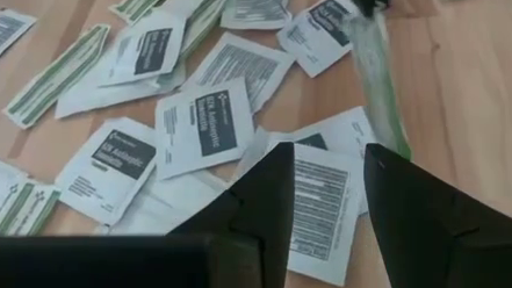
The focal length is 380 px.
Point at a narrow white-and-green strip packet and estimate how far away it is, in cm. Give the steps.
Position in the image: (34, 99)
Edge pixels: (13, 121), (108, 25)
Size in the image = √((108 − 13)² + (121 − 25)²) = 135 px
Real size ≈ 8.6 cm
Distance from the camera = focal length × real size / size in the image = 380 × 8.6 / 135 = 24.2 cm
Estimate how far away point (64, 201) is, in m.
0.202
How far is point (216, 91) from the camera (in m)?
0.221
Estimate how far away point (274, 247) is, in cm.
7.0
